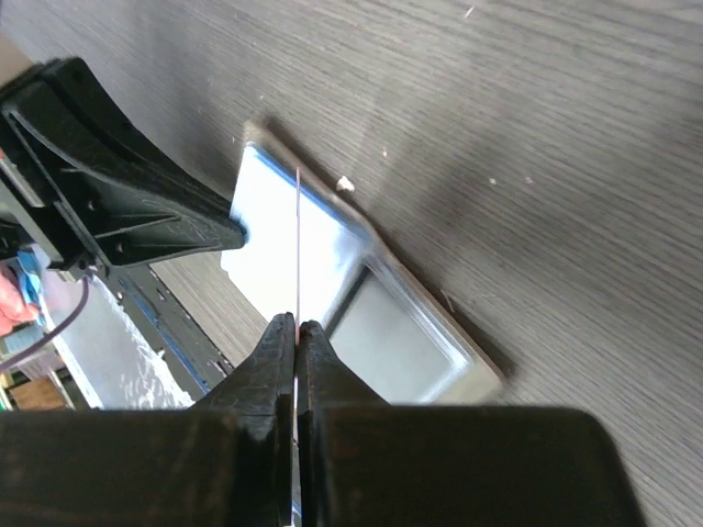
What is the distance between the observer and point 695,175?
0.121 meters

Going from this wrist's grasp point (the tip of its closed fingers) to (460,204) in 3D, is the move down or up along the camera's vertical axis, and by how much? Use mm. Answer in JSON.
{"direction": "up", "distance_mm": 40}

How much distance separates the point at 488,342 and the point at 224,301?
0.647 ft

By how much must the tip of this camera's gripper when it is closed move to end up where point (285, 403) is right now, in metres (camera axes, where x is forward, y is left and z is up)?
(-0.068, -0.006, -0.004)

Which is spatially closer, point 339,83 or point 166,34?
point 339,83

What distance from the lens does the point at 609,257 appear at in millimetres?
141

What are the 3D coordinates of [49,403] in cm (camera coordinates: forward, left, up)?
(361.9, 245.4, -114.2)

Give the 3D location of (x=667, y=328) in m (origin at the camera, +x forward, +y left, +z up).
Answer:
(0.136, -0.085, -0.018)

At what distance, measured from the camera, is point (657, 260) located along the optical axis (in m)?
0.132

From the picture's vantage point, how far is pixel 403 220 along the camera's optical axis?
0.188 meters

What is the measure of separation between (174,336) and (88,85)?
24.9 centimetres

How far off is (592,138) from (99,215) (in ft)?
0.724

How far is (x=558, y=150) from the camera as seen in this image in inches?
5.52

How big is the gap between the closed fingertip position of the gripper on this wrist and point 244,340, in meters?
0.185

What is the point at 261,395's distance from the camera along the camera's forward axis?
0.083 meters

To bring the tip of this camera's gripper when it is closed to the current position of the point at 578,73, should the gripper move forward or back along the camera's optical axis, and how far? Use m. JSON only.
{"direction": "back", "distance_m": 0.018}

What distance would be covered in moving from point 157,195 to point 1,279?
34.72 inches

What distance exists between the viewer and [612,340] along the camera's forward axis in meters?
0.147

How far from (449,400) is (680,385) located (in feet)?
0.275

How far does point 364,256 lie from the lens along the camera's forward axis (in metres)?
0.198

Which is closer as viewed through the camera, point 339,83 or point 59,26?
point 339,83

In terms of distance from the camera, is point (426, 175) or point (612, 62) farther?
point (426, 175)

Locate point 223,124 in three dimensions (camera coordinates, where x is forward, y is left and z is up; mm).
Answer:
(253, 70, 75)

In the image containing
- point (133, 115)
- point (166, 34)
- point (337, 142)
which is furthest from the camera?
point (133, 115)

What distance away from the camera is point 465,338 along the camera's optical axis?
18.4 cm

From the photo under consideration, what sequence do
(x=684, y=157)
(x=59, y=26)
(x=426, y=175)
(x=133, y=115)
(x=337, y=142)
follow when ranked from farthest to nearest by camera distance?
(x=59, y=26) → (x=133, y=115) → (x=337, y=142) → (x=426, y=175) → (x=684, y=157)

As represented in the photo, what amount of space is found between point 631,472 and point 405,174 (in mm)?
123
